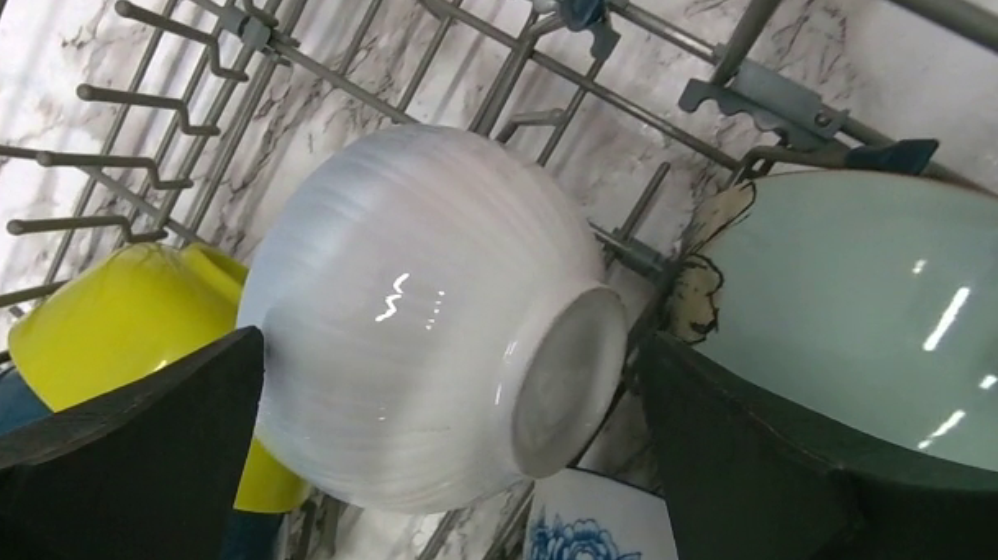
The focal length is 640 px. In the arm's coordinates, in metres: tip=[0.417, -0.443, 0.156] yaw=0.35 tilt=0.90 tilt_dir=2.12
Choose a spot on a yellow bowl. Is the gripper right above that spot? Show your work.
Yellow bowl: at (154, 303)
Going straight down, the gripper lands at: (449, 344)
Error right in the image ≈ -0.095 m
Error up in the image ≈ 0.007 m
Image right, in the arm's axes = (cos(yaw), sin(yaw)) = (cos(0.35), sin(0.35)) = (0.939, 0.343)
Image up, in the arm's axes = (-sin(yaw), cos(yaw)) = (-0.343, 0.939)
Move = error right × image right + error up × image up = -0.095 × (0.939, 0.343) + 0.007 × (-0.343, 0.939) = (-0.092, -0.026) m
Goal = tip + move = (0.417, -0.443) + (-0.092, -0.026) = (0.325, -0.469) m
Distance to move = √((-0.092)² + (-0.026)²) = 0.096 m
Lined up (within 0.02 m)? 0.096 ≥ 0.02, so no
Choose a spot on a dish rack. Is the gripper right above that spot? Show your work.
Dish rack: at (825, 128)
Going straight down, the gripper lands at: (449, 344)
Error right in the image ≈ 0.091 m
Error up in the image ≈ 0.055 m
Image right, in the arm's axes = (cos(yaw), sin(yaw)) = (cos(0.35), sin(0.35)) = (0.939, 0.343)
Image up, in the arm's axes = (-sin(yaw), cos(yaw)) = (-0.343, 0.939)
Move = error right × image right + error up × image up = 0.091 × (0.939, 0.343) + 0.055 × (-0.343, 0.939) = (0.067, 0.083) m
Goal = tip + move = (0.417, -0.443) + (0.067, 0.083) = (0.484, -0.360) m
Distance to move = √(0.067² + 0.083²) = 0.107 m
Lined up (within 0.02 m)? 0.107 ≥ 0.02, so no
